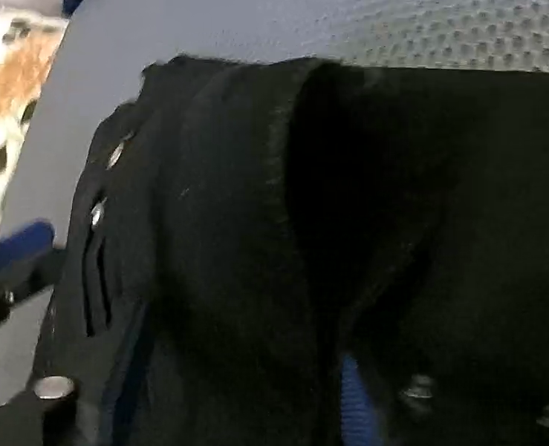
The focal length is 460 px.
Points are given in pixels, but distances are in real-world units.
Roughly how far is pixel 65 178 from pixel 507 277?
36.9 centimetres

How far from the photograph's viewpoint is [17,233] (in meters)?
0.262

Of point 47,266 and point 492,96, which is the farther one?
point 47,266

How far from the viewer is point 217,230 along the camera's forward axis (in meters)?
0.113

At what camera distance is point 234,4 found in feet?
0.742

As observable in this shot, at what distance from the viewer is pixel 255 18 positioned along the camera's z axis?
0.681 ft

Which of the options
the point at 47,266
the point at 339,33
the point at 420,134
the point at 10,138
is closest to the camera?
the point at 420,134

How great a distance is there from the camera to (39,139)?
0.498 m

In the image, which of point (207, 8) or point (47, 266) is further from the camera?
point (207, 8)

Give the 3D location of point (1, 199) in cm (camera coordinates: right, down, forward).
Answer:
(-39.7, -2.8, 58.8)

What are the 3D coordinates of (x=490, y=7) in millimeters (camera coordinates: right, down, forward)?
(66, -62, 115)

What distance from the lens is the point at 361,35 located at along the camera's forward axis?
15.3 cm

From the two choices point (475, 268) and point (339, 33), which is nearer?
point (475, 268)

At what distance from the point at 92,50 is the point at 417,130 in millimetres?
413

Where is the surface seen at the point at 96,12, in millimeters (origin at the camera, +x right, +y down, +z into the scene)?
(-204, -243, 464)

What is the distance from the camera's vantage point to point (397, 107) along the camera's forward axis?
0.380 feet

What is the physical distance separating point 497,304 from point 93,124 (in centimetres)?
33.5

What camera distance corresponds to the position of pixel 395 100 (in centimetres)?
11.7

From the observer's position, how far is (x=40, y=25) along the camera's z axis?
2.311 ft

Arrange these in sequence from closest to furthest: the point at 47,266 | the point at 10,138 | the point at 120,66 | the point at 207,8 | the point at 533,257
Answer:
the point at 533,257, the point at 47,266, the point at 207,8, the point at 120,66, the point at 10,138

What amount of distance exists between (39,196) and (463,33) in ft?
1.403

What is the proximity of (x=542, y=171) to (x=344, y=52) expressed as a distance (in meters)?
0.093

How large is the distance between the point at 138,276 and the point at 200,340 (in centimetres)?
2.8
